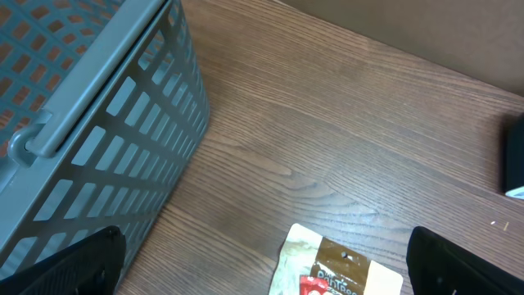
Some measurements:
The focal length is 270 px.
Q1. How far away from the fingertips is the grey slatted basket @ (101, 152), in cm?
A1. 13.6 centimeters.

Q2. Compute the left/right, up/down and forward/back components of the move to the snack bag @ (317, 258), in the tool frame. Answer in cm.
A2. Right 7.2 centimeters / down 21.2 centimeters / forward 17.9 centimeters.

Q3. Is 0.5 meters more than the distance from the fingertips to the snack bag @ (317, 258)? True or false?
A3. True.

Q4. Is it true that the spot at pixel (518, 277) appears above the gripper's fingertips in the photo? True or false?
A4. False.

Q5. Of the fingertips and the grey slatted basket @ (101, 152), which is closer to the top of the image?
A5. The grey slatted basket @ (101, 152).

